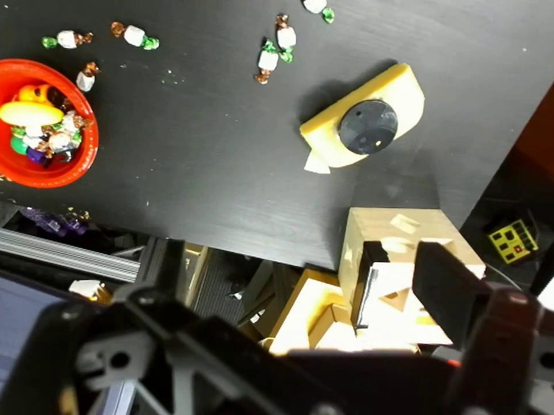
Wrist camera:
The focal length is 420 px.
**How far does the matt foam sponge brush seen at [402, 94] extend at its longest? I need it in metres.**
0.168

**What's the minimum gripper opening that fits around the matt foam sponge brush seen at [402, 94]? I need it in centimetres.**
8.5

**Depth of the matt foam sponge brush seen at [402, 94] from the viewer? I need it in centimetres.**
52.4

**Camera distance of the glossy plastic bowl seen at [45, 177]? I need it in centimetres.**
59.0

